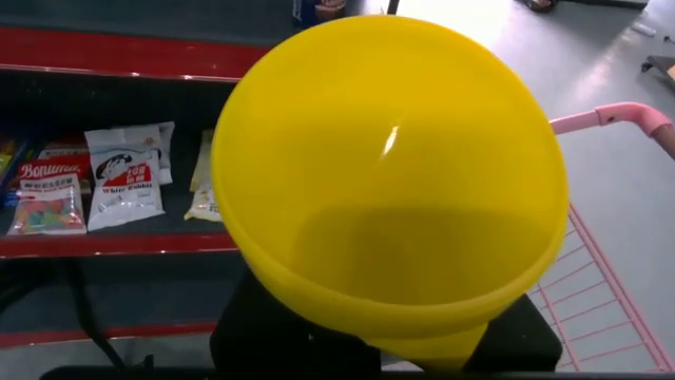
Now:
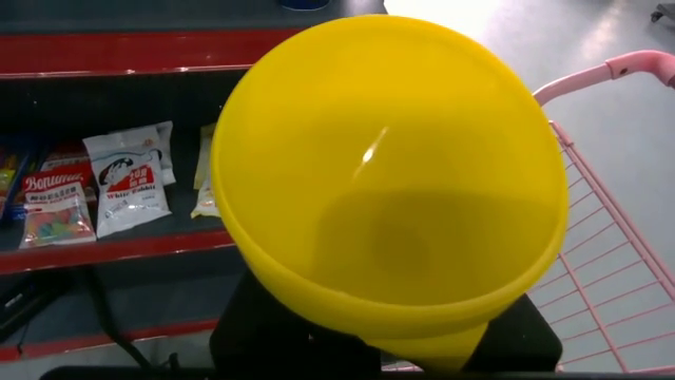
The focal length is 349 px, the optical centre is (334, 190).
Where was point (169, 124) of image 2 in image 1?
[171, 124]
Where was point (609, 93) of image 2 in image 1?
[598, 135]
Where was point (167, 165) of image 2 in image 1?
[165, 165]
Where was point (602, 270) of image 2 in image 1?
[581, 306]
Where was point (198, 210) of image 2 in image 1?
[192, 212]
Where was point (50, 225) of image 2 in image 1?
[41, 214]
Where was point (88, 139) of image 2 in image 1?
[89, 132]
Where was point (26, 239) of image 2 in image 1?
[16, 225]
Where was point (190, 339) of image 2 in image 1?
[168, 341]
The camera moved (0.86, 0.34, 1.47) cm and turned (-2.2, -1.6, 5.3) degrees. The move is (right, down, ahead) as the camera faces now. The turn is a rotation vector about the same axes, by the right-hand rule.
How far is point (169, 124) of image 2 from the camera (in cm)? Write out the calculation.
Same point in image 1: (171, 124)
Lens distortion: small
With the camera's turn undone = (171, 124) rotated by (2.2, 1.6, -5.3) degrees = (176, 126)
Disparity in x = 176 - 169 = 7 px, too small to triangulate
Depth by eye ≈ 77.5 cm
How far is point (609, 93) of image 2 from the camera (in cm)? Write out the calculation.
Same point in image 1: (598, 135)
Lens distortion: small
With the camera's turn undone = (598, 135) rotated by (2.2, 1.6, -5.3) degrees = (609, 94)
Disparity in y = 94 - 93 = 1 px, too small to triangulate
Depth by eye ≈ 181.6 cm
